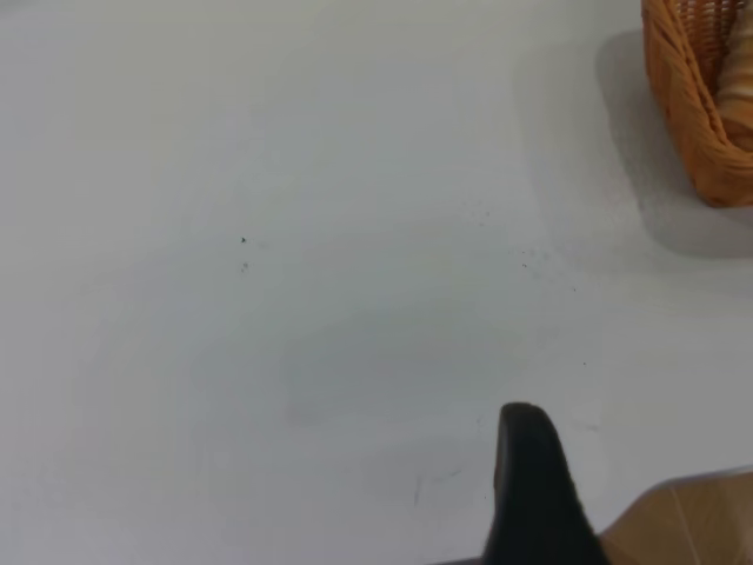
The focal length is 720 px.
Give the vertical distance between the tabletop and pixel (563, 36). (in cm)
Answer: Approx. 0.0 cm
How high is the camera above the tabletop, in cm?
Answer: Approx. 42.1 cm
